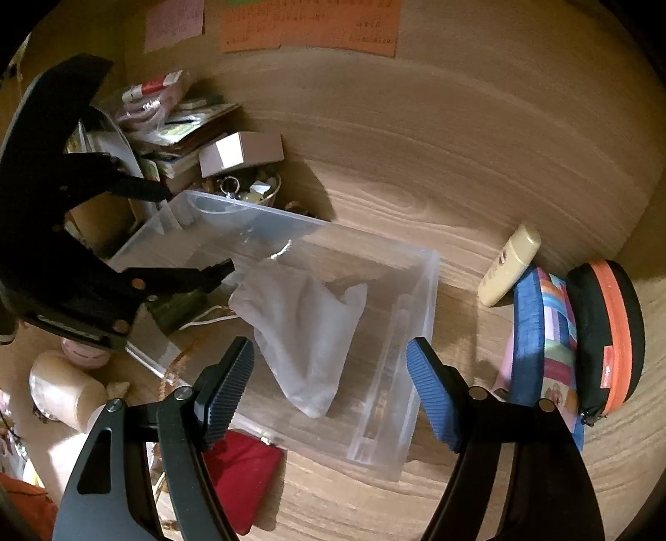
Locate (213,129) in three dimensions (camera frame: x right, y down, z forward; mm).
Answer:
(-140, -167, 248)

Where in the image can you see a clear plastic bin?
[420,317]

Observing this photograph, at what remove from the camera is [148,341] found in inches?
7.68

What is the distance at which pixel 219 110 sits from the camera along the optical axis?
0.772ft

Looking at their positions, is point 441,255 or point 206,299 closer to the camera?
point 206,299

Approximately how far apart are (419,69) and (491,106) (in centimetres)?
7.1

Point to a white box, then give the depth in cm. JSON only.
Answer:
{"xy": [240, 152], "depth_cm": 22.2}

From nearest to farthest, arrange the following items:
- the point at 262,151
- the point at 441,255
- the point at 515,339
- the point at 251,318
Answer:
the point at 251,318 < the point at 515,339 < the point at 262,151 < the point at 441,255

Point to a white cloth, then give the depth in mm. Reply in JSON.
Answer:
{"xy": [308, 328], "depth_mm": 169}

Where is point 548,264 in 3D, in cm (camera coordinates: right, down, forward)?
(25.0, -0.9, 22.2)

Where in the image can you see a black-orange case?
[609, 333]

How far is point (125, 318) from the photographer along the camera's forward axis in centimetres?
9.1

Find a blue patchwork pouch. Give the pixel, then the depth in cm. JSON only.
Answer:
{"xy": [541, 345], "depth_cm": 15.3}

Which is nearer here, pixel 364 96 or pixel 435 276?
pixel 435 276

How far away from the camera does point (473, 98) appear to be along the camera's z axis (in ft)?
0.532

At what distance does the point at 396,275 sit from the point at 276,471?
0.613 ft

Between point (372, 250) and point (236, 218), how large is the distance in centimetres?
13.3

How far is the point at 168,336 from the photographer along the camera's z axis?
0.202 m

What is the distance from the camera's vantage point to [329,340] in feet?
0.551

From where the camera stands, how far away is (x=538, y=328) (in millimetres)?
165

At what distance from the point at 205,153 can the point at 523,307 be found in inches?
14.40

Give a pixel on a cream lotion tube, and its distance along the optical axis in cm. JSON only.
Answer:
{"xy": [508, 267], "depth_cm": 21.1}

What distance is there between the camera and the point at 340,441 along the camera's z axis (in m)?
0.163
